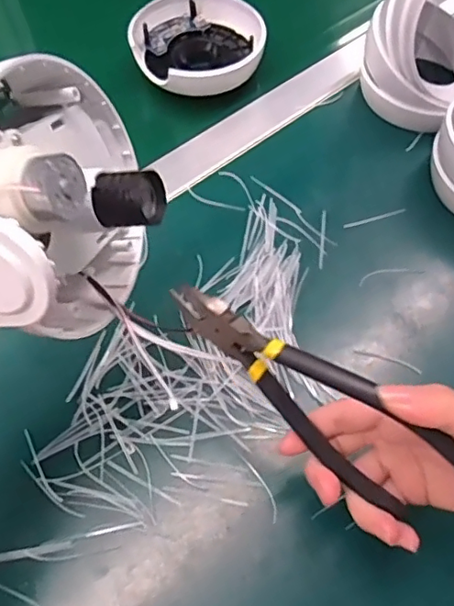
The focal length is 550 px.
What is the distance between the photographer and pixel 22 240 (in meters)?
0.19

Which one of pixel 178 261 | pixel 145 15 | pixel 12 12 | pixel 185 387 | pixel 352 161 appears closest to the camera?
pixel 185 387

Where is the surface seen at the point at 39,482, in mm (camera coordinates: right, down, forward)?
(-107, 103, 327)

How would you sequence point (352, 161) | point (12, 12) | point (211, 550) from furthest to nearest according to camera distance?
point (12, 12) > point (352, 161) > point (211, 550)

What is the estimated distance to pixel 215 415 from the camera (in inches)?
13.63

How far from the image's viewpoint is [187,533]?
313 millimetres

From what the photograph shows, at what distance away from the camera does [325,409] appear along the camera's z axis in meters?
0.28

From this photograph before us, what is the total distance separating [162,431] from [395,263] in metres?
0.20

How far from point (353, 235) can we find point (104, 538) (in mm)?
264

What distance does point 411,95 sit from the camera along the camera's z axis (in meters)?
0.44

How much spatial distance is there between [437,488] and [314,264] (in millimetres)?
181

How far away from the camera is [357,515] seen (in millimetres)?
268

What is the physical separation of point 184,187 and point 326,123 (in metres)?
0.14

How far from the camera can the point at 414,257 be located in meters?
0.40

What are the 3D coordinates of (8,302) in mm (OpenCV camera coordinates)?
(-78, 0, 206)

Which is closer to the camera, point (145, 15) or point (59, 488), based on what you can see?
point (59, 488)

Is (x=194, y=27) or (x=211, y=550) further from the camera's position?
(x=194, y=27)

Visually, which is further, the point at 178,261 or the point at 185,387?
the point at 178,261

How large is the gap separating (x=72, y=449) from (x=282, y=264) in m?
0.19

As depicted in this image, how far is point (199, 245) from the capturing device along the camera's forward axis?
0.41 meters

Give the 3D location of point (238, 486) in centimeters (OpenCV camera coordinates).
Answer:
(0.7, 10.7, 32.5)

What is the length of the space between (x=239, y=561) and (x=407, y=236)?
257mm

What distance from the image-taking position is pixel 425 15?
499 mm
